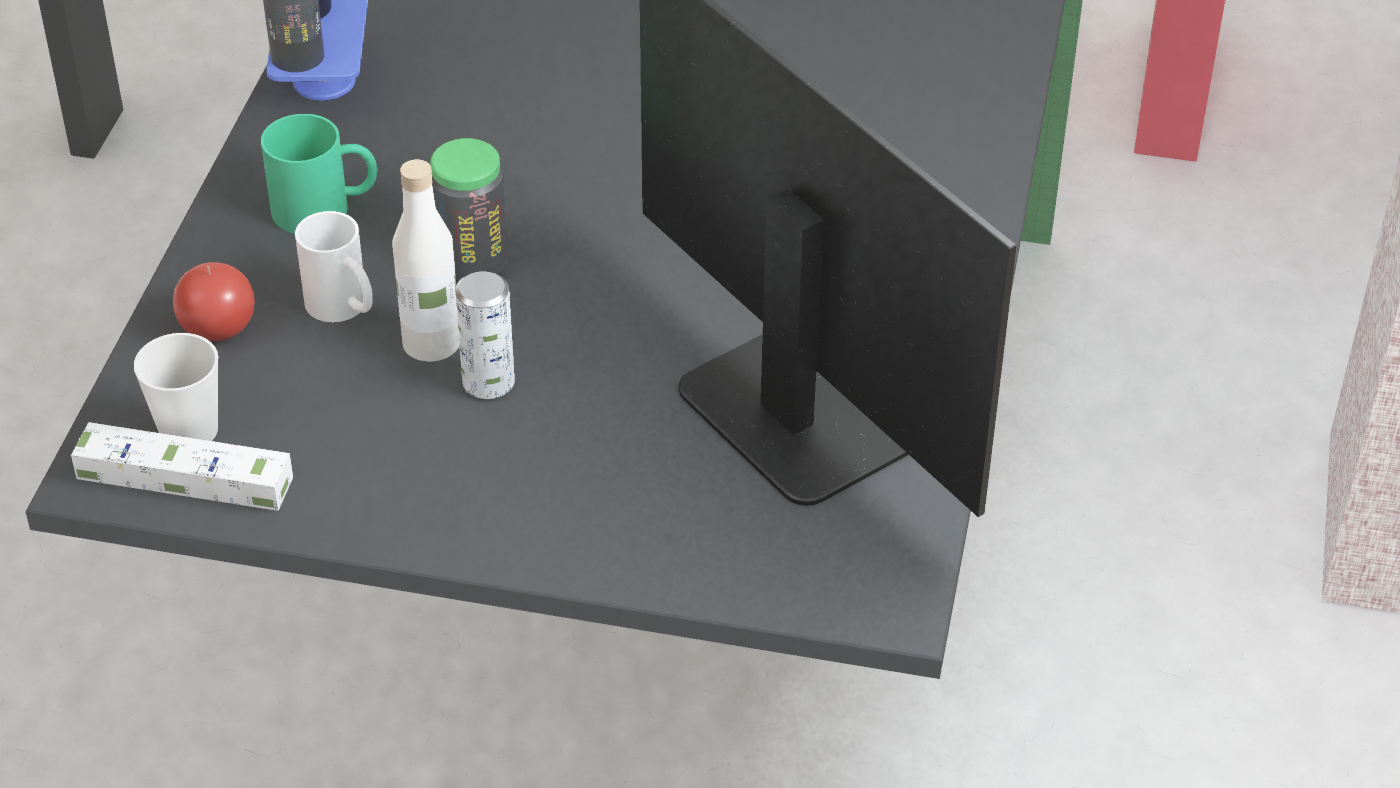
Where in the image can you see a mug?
(308, 169)

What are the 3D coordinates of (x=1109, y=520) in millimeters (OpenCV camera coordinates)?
(563, 174, 3582)

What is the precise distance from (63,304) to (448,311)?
1.416 m

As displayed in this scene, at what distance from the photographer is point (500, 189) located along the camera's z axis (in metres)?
2.707

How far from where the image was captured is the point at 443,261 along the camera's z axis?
260.2cm

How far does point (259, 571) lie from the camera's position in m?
3.507

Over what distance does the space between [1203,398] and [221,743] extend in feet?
4.834

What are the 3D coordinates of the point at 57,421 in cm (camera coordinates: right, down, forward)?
(-91.5, 3.9, 370.8)

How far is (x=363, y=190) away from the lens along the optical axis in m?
2.838

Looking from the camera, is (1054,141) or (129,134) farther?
(129,134)

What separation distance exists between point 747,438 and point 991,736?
0.880 metres

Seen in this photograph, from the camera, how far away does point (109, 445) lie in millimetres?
2547

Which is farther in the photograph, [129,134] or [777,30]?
[129,134]

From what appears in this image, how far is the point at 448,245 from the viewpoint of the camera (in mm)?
2601

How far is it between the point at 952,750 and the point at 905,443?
0.925 meters

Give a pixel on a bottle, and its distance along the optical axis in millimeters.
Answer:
[424, 270], 2598 millimeters

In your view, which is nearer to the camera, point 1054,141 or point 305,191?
point 305,191

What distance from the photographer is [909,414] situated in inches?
96.23

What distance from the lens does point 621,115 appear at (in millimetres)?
2978
